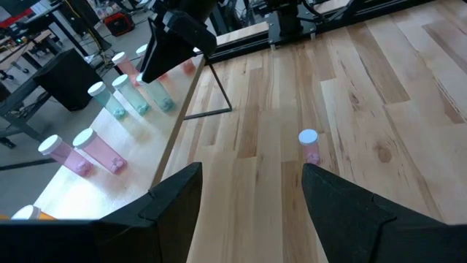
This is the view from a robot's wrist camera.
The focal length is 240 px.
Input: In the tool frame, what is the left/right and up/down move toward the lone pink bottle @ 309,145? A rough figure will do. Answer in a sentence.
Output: The sideways and vertical offset from the gripper's axis to the lone pink bottle @ 309,145 is 0.10 meters to the right and 0.08 meters down.
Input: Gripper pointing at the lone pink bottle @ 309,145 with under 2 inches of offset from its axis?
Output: No.
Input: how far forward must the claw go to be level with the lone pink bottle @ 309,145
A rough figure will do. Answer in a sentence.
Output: For the fingertips to be even with the lone pink bottle @ 309,145, the arm must advance 0.22 meters.
